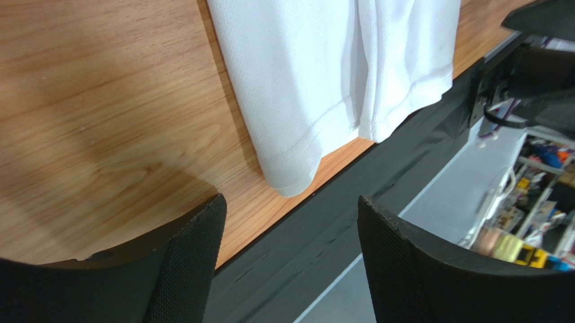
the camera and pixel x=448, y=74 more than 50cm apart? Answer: no
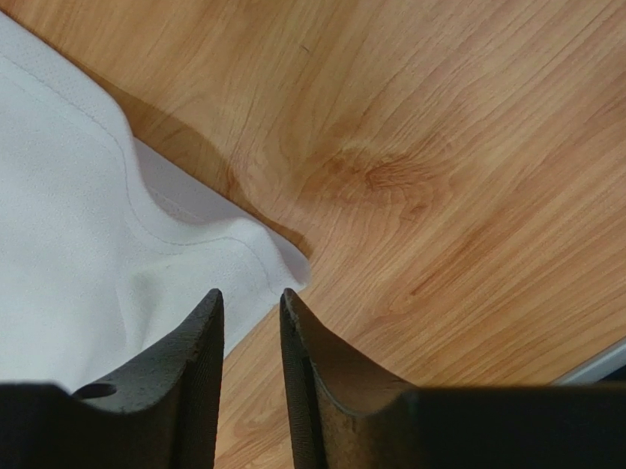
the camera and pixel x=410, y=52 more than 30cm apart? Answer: no
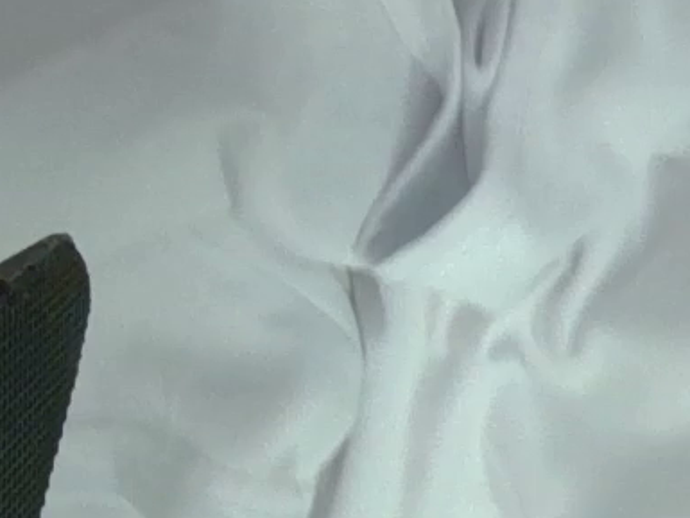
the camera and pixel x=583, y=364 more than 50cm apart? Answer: no
